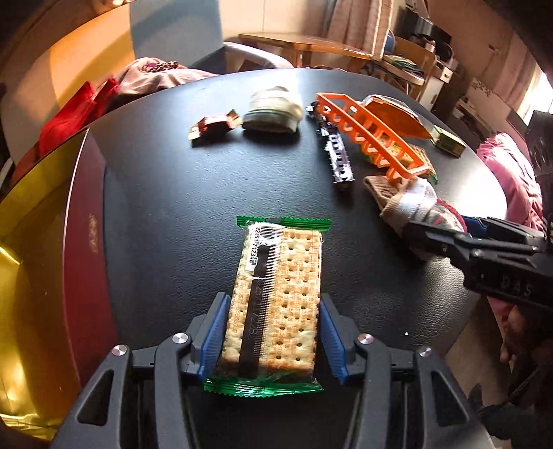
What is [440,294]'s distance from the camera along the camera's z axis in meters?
0.138

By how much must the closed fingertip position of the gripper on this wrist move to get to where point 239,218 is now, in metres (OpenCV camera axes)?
(-0.022, -0.050, 0.012)

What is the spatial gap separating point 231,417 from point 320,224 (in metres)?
0.136

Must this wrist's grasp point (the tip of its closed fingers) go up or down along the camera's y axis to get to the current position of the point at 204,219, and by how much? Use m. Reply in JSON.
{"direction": "up", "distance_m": 0.052}

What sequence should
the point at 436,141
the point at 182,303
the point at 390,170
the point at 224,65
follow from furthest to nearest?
the point at 224,65
the point at 436,141
the point at 390,170
the point at 182,303

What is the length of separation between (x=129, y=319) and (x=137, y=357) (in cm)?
6.6

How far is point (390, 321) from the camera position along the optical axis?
5.00 inches

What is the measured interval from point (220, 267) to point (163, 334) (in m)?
0.060

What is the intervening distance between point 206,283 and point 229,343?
0.049 meters

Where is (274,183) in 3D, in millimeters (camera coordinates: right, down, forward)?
(2, -50, 180)

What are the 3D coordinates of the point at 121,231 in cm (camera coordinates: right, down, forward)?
(-12.7, -0.8, 14.7)

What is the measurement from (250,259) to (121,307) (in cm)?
10.1

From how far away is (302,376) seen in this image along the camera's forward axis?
9.1cm

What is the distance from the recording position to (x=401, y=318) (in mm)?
128

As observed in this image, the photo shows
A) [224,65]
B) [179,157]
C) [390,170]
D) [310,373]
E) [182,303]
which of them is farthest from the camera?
[224,65]

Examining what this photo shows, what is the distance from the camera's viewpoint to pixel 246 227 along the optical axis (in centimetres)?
13.2

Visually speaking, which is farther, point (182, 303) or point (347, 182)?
point (347, 182)

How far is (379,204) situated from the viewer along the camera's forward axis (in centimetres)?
16.3

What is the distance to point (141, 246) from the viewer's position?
0.466 ft

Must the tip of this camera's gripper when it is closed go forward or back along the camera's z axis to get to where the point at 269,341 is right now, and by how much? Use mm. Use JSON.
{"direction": "back", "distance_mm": 33}

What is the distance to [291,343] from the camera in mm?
97

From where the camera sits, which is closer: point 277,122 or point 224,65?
point 277,122

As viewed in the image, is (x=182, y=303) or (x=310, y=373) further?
(x=182, y=303)

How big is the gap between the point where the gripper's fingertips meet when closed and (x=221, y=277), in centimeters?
3.5

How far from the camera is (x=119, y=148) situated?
7.99 inches

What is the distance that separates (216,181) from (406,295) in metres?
0.184

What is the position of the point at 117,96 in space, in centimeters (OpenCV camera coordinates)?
(-39.1, -36.6, 33.2)
